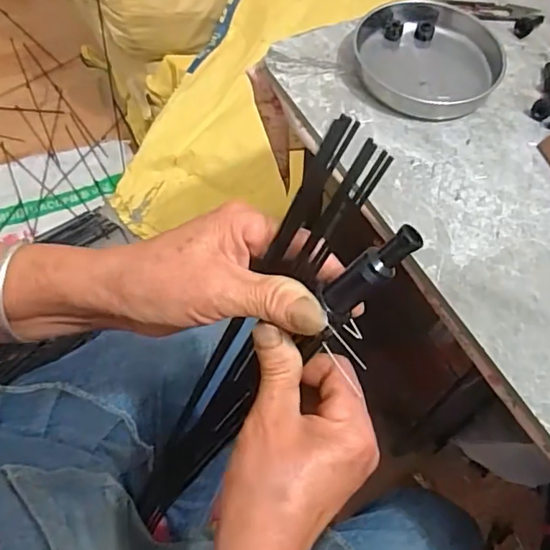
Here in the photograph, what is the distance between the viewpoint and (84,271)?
0.285 meters

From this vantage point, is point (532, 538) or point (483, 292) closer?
point (483, 292)

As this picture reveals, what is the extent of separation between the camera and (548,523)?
39.56 inches

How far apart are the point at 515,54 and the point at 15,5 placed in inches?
76.66

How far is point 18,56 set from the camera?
178.3 cm

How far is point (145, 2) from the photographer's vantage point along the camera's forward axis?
43.21 inches

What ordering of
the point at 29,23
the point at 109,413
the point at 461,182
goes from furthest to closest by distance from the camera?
the point at 29,23
the point at 109,413
the point at 461,182

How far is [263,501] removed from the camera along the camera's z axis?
242 mm

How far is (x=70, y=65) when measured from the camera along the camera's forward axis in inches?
68.85

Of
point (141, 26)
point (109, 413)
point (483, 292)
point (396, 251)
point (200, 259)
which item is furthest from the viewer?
point (141, 26)

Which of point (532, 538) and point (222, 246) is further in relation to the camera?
point (532, 538)

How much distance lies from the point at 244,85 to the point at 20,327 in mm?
879

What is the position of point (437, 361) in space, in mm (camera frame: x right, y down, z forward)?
(347, 183, 1076)

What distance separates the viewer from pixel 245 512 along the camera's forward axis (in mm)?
244

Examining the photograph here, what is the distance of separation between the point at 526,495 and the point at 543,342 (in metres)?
0.845

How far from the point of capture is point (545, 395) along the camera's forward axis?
344mm

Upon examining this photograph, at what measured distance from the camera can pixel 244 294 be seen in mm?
266

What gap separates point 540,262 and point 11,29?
2003 mm

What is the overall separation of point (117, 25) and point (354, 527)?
3.485 feet

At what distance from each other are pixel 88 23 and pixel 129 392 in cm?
167.1

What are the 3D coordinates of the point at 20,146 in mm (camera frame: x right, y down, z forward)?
(-698, -357, 1581)

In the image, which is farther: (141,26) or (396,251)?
(141,26)

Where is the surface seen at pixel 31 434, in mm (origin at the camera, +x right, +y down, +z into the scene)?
(-206, 139, 483)
